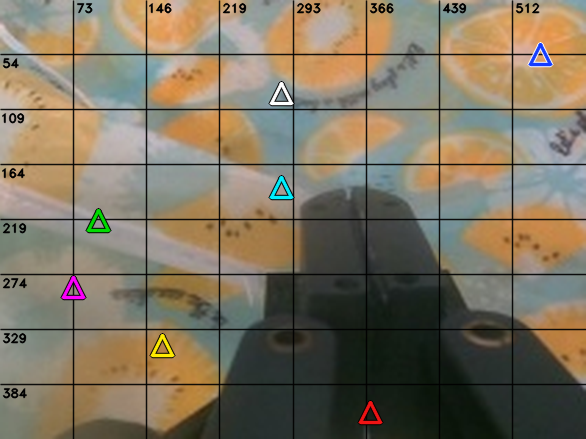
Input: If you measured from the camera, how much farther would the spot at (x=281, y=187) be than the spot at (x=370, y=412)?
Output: about 7.7 cm
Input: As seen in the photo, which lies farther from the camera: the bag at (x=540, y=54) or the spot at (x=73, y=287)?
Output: the bag at (x=540, y=54)
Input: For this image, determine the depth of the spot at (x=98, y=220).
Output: about 14.8 cm
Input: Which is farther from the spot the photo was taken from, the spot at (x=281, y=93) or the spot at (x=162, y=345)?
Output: the spot at (x=281, y=93)
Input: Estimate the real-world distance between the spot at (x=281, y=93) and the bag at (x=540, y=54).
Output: about 8.7 cm
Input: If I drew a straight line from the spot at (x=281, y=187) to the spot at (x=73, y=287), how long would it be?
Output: about 6.1 cm
